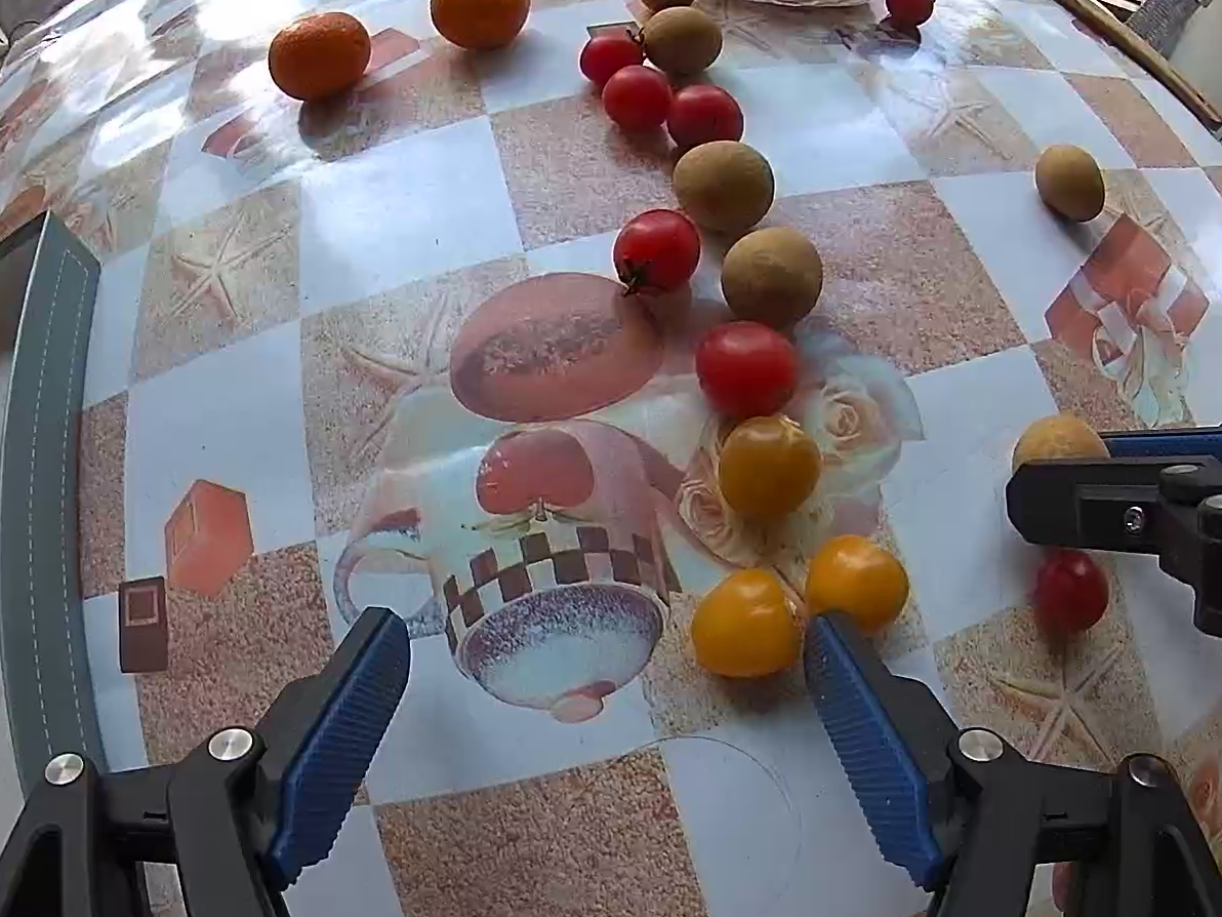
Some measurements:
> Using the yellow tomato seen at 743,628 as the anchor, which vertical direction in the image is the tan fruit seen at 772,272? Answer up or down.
up
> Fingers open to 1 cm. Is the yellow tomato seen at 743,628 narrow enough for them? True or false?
false
